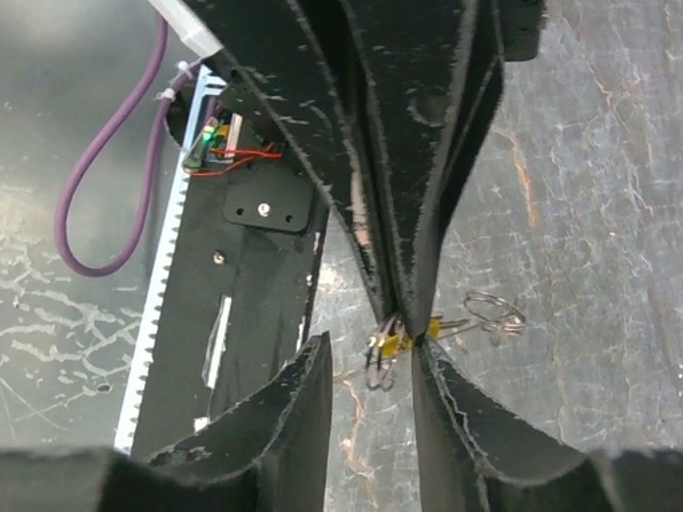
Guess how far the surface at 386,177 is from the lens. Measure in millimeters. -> Approximately 126 millimeters
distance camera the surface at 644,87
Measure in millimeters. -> Approximately 480 millimeters
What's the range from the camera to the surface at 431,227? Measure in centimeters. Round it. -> Approximately 14 centimeters
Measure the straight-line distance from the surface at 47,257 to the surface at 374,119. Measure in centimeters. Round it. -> Approximately 44 centimeters
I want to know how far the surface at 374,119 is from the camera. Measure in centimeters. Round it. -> Approximately 12 centimeters
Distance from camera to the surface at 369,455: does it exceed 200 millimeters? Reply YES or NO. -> YES
